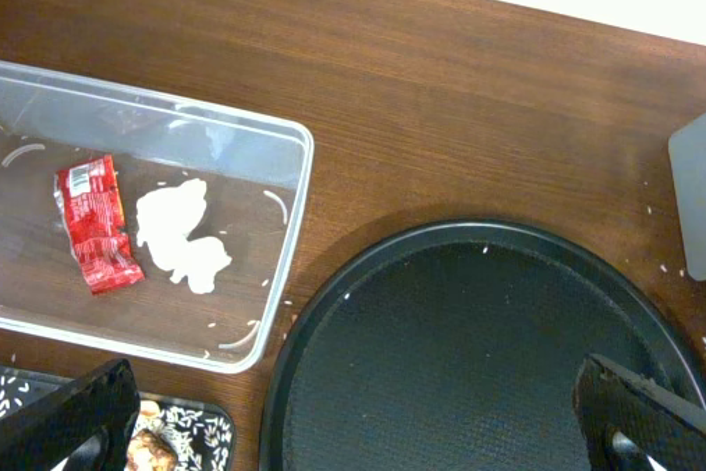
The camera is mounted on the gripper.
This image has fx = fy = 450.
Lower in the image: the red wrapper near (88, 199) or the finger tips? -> the finger tips
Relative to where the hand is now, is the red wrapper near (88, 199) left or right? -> left
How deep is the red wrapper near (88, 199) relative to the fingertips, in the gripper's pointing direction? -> approximately 29 cm
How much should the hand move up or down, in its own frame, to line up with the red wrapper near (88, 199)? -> down by 8 cm
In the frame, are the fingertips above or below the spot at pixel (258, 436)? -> above
